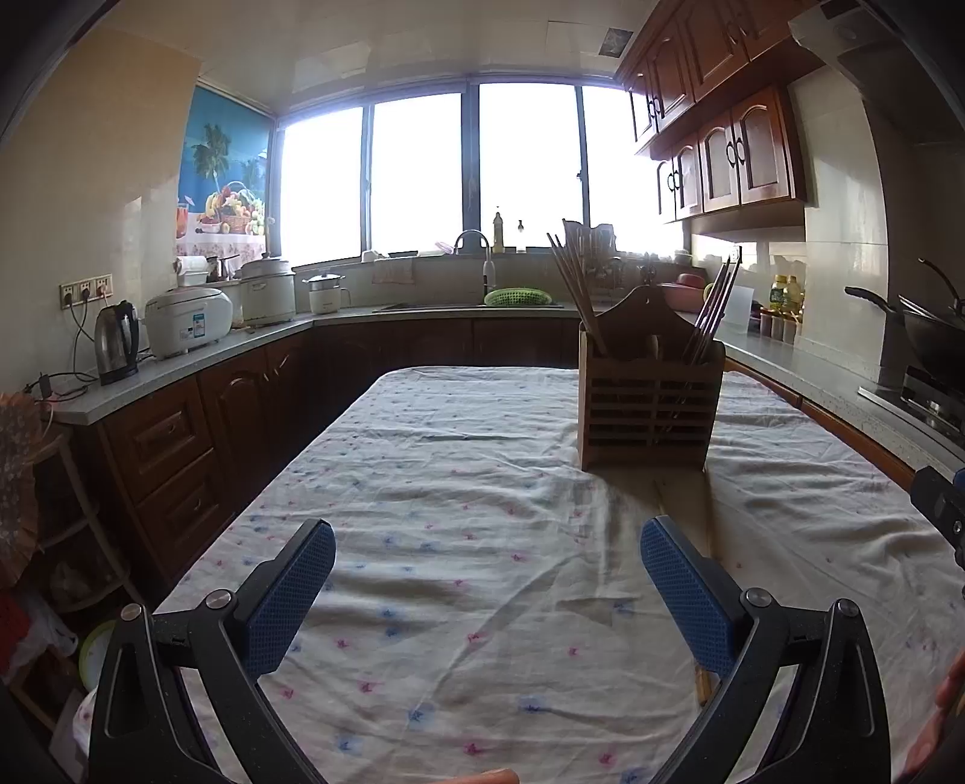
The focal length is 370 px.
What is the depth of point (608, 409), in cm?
35.0
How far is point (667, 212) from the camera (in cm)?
158.8
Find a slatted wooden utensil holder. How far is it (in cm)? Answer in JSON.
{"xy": [648, 406], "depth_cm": 34.2}
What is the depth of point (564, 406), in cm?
54.1
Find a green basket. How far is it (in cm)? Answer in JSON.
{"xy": [518, 297], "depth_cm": 150.1}
